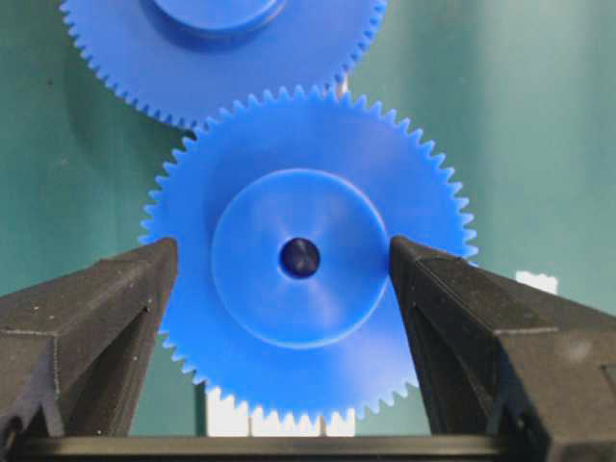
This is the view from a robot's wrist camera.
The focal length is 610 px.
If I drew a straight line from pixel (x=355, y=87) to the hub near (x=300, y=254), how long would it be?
0.112 meters
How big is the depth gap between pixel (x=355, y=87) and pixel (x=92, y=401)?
Looks like 0.128 meters.
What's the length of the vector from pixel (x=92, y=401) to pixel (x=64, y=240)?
Roughly 0.147 meters in a straight line.
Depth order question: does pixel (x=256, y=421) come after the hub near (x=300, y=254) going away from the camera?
yep
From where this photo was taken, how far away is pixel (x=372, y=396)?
Around 0.175 meters.
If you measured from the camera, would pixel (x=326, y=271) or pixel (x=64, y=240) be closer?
pixel (x=326, y=271)
